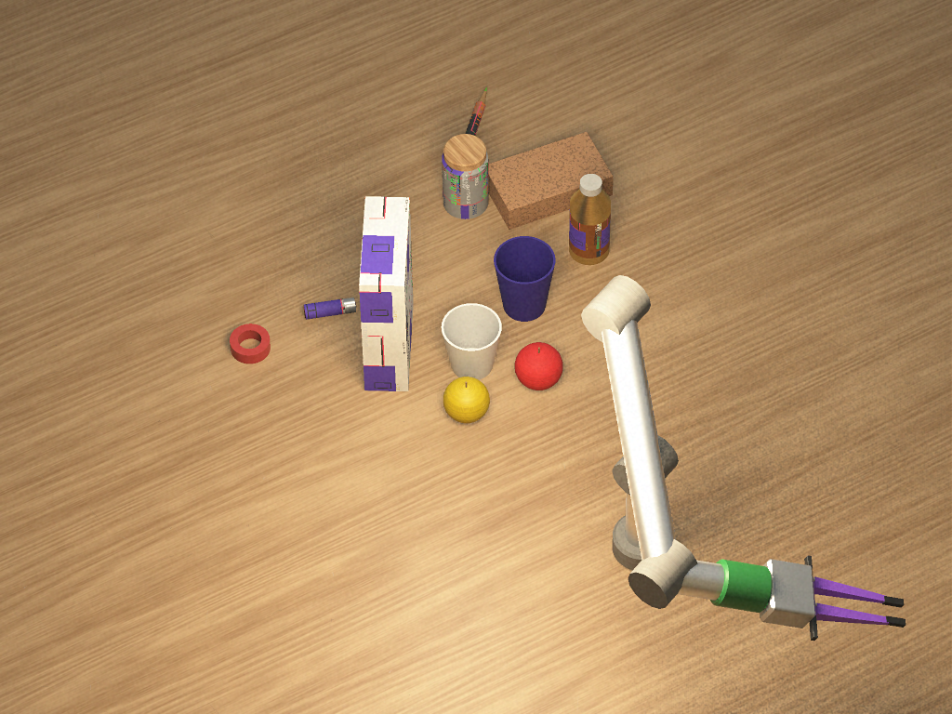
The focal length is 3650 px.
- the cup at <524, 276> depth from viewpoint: 16.4 ft
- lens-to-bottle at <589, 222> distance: 16.3 ft
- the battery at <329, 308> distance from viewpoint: 16.3 ft
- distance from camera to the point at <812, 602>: 14.4 ft
